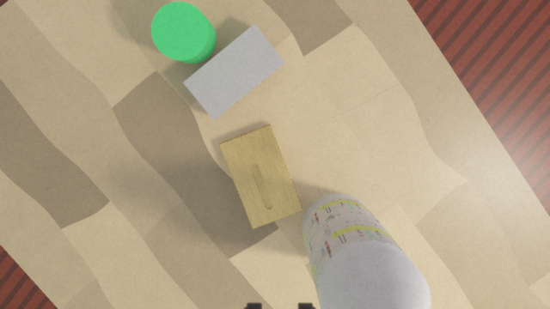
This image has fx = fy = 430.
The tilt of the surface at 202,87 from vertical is 90°.
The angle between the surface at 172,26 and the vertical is 90°.
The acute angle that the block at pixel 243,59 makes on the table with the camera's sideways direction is 38°.
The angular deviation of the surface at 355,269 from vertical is 26°.
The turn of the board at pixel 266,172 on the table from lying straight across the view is 69°.
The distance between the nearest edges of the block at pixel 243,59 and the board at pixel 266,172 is 21 millimetres.
